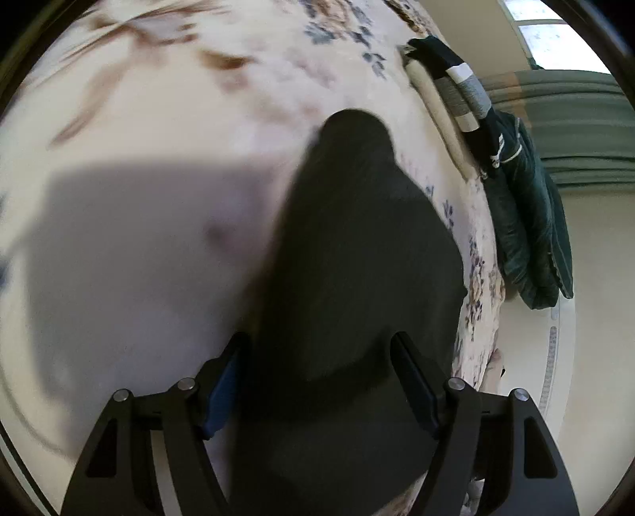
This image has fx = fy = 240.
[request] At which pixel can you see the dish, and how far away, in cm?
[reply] not in view
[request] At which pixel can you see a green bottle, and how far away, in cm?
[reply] green bottle not visible
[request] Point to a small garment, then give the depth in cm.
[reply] <349, 254>, 12cm
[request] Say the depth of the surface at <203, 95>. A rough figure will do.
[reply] ~8cm
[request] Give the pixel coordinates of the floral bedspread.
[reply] <159, 119>
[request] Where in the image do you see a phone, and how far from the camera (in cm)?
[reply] no phone in this image
